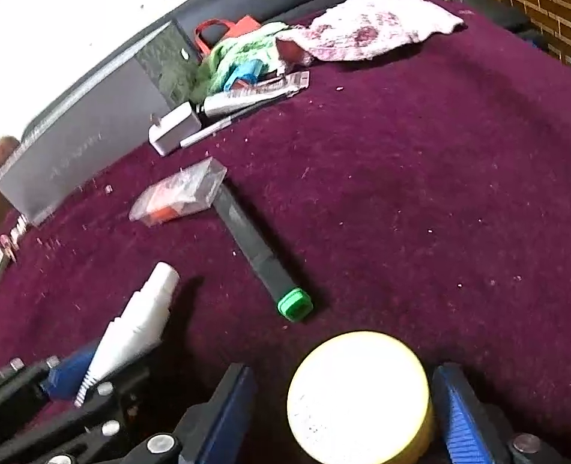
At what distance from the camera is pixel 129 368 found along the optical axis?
143 mm

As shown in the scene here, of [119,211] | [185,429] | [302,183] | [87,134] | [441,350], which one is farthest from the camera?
[87,134]

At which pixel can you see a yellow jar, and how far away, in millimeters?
[360,401], 87 millimeters

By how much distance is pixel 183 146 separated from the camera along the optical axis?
13.25 inches

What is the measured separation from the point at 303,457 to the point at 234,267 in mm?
105

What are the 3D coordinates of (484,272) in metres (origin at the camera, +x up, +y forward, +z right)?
(-0.014, 0.127, 0.076)

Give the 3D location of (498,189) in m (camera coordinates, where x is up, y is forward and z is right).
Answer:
(0.022, 0.150, 0.097)

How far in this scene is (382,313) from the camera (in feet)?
0.450

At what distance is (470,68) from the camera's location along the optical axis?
223 millimetres

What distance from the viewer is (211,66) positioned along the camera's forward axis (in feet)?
1.445

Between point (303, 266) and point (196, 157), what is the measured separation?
180 millimetres

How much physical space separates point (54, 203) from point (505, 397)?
520mm

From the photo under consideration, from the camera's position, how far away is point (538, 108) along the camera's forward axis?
0.169 meters

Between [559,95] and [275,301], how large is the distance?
204 millimetres

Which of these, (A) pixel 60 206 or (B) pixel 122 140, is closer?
(B) pixel 122 140

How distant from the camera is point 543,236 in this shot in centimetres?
12.3

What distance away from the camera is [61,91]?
4.743 ft

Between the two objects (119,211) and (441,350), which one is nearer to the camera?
(441,350)
